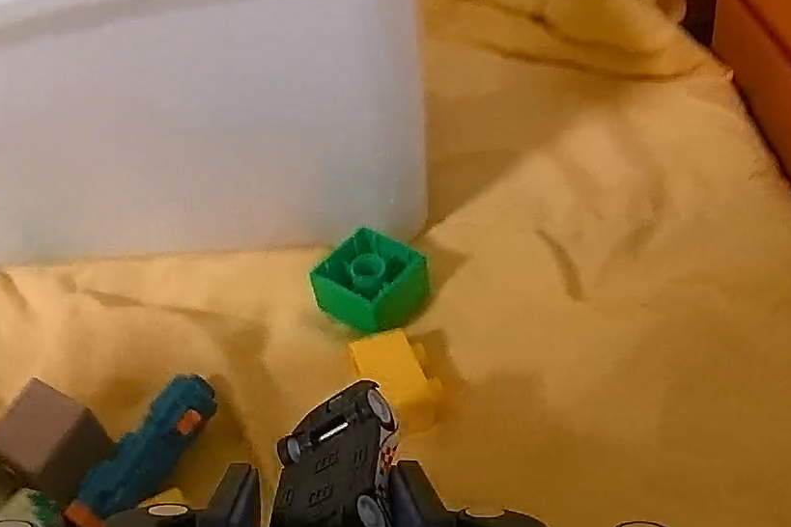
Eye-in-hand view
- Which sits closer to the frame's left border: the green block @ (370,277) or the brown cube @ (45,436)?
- The brown cube.
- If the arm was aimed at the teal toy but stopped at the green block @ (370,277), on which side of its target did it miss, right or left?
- Right.
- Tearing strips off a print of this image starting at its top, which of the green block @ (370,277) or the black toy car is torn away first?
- The green block.
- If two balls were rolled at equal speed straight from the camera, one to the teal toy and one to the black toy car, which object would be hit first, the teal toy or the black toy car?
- The black toy car.
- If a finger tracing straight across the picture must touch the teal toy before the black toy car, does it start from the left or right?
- Left.
